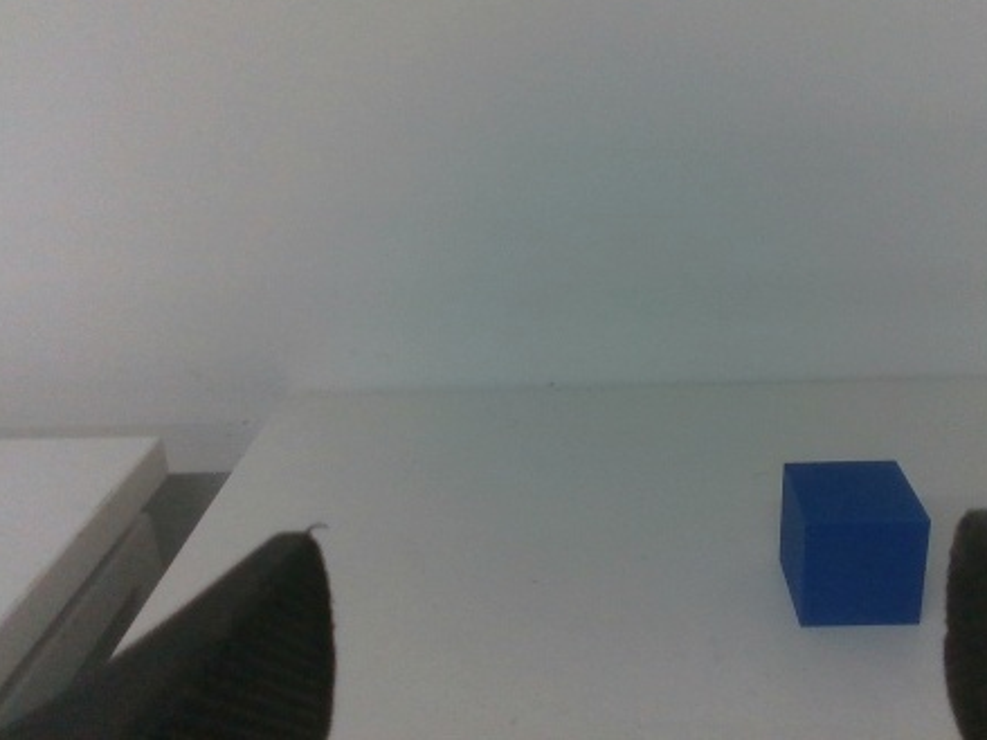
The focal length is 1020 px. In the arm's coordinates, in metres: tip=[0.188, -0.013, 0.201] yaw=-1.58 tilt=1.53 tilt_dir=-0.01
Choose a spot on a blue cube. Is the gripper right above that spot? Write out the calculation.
Blue cube: at (853, 511)
Where the gripper would land: below the picture
Gap right in the picture ≈ 0.102 m
Gap up in the picture ≈ 0.258 m
Picture right, in the arm's axes = (cos(yaw), sin(yaw)) = (cos(-1.58), sin(-1.58)) = (-0.009, -1.000)
Picture up, in the arm's axes = (-sin(yaw), cos(yaw)) = (1.000, -0.009)
Move = gap right · picture right + gap up · picture up = 0.102 · (-0.009, -1.000) + 0.258 · (1.000, -0.009) = (0.257, -0.104) m
Target = tip + move = (0.188, -0.013) + (0.257, -0.104) = (0.445, -0.117) m
Length of the move = √(0.257² + (-0.104)²) = 0.277 m
Lined up (within 0.02 m)? 0.277 ≥ 0.02, so no
